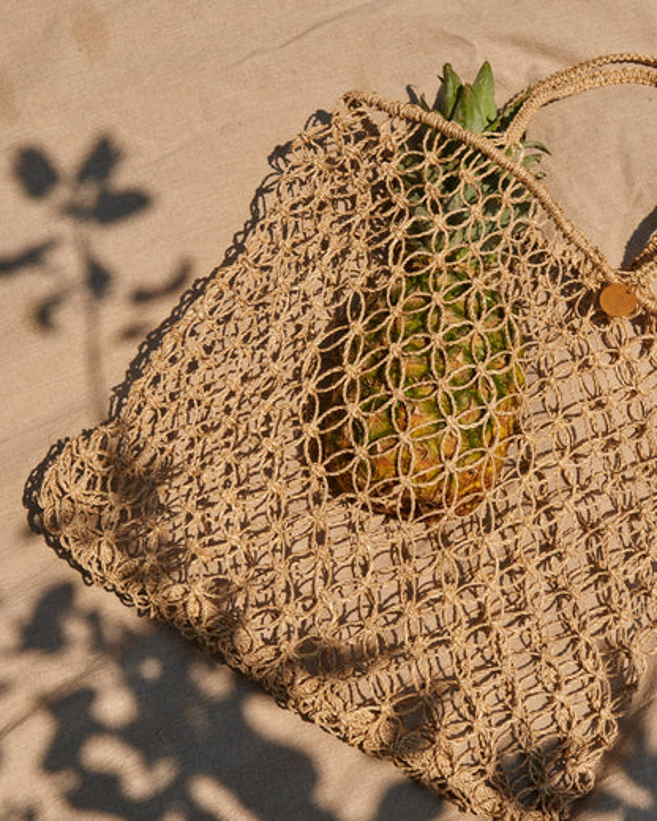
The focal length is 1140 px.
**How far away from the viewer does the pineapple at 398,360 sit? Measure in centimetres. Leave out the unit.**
67.3

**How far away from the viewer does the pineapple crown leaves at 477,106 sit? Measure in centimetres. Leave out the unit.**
70.1

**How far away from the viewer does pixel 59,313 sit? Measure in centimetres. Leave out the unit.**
78.6

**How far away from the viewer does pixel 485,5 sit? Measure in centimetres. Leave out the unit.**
80.9

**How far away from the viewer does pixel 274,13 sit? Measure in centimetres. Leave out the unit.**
81.1

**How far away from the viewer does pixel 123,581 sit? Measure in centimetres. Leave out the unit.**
70.1

